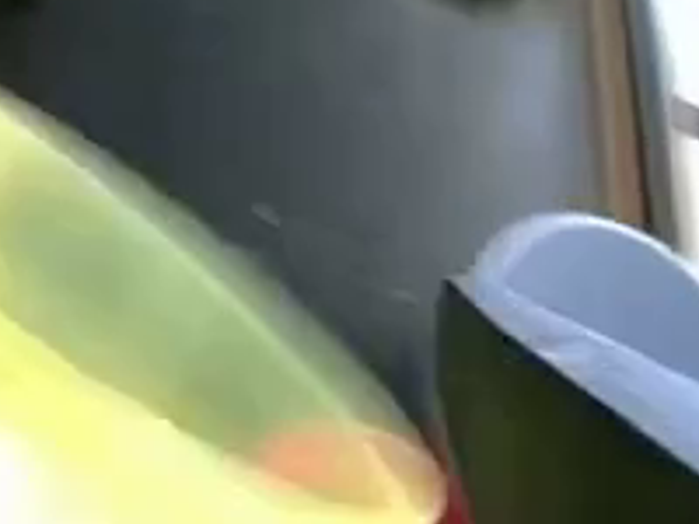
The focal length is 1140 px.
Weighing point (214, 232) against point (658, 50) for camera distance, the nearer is point (214, 232).
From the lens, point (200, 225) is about 48 cm away.
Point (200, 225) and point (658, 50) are 32 cm apart.
